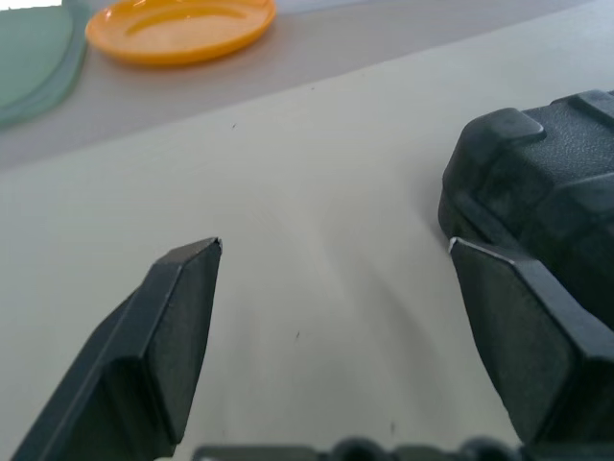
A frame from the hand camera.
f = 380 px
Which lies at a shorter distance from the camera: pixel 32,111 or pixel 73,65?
pixel 32,111
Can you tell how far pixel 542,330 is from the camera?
about 6.5 centimetres
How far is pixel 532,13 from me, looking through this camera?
about 41.7 centimetres
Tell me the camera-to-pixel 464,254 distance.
about 9.8 centimetres
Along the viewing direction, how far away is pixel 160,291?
about 6.9 centimetres
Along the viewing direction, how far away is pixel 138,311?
about 6.5 centimetres
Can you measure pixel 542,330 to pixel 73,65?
about 44.8 centimetres
